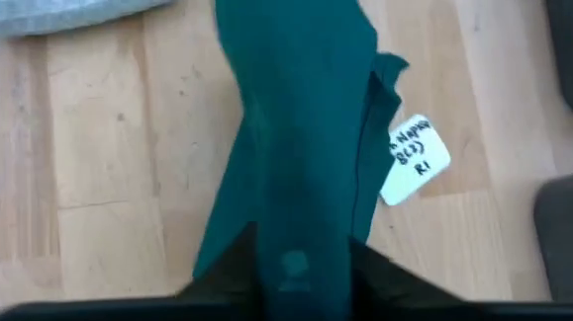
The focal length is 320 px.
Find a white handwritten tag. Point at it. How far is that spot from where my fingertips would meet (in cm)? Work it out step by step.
Where the fingertips would meet: pixel (295, 233), depth ~ 10.9 cm
White handwritten tag: pixel (409, 157), depth ~ 18.2 cm
Ahead = object depth - fingertip depth = 18.2 - 10.9 = 7.3 cm
Right of the fingertips ~ 7.2 cm
Down from the fingertips ~ -3.1 cm
Straight-line distance = sqrt(ahead**2 + right**2 + down**2) = sqrt(7.3**2 + 7.2**2 + (-3.1)**2) = 10.7 cm
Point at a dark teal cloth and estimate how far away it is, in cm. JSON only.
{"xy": [297, 128], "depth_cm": 8.2}
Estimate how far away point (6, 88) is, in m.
0.155
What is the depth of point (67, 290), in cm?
14.9
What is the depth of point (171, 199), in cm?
16.1
